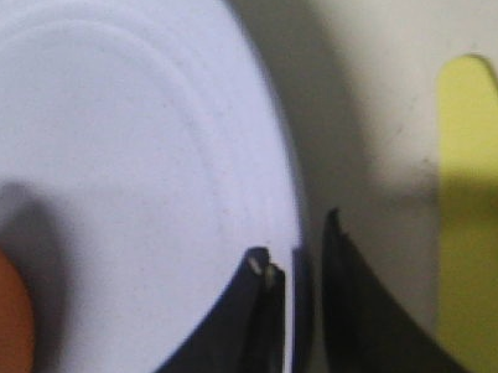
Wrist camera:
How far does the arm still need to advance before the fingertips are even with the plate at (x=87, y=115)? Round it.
7 cm.
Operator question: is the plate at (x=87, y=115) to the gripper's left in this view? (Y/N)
Y.
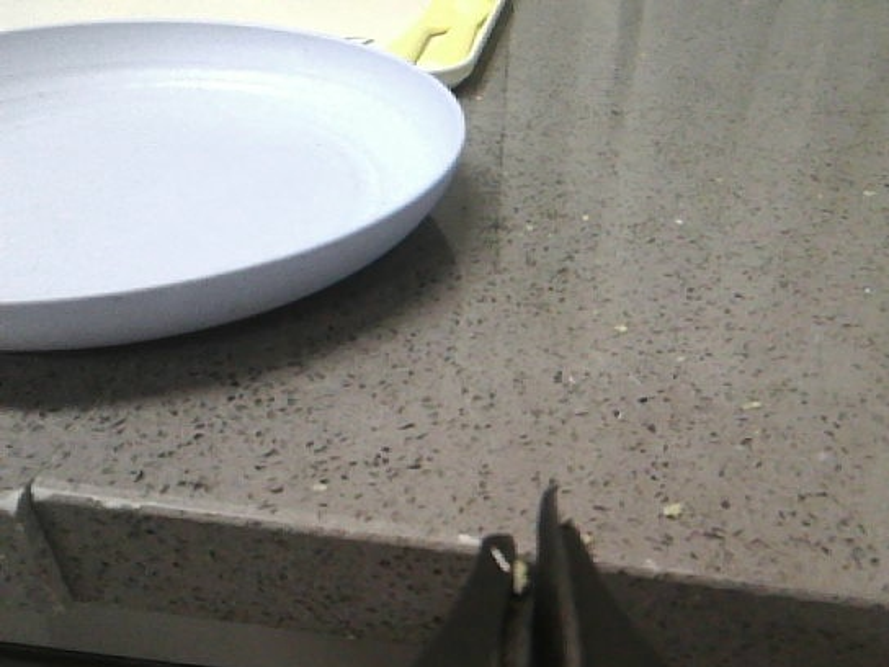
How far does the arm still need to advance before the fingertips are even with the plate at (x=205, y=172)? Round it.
20 cm.
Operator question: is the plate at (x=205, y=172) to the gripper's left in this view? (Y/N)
Y.
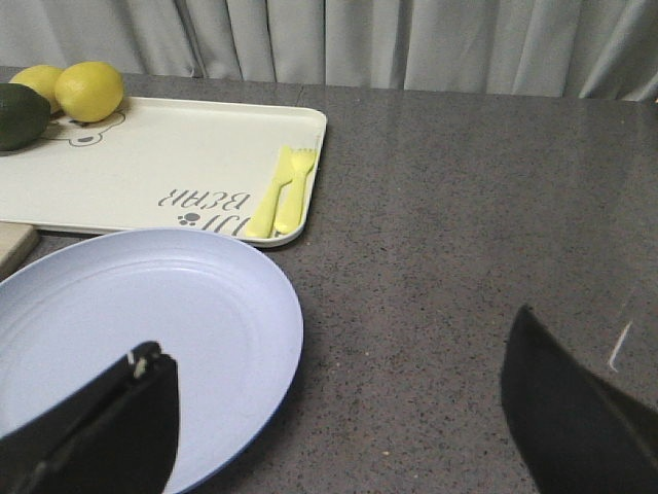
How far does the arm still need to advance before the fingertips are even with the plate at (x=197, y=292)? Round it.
25 cm.
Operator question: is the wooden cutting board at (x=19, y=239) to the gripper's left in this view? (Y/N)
Y.
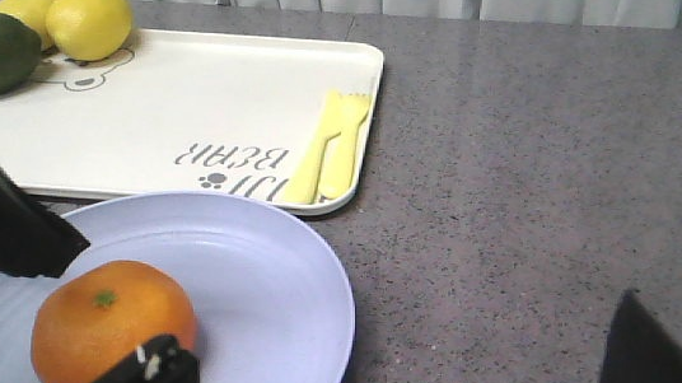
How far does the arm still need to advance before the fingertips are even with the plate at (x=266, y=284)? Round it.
24 cm.
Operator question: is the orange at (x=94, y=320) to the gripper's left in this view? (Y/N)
Y.
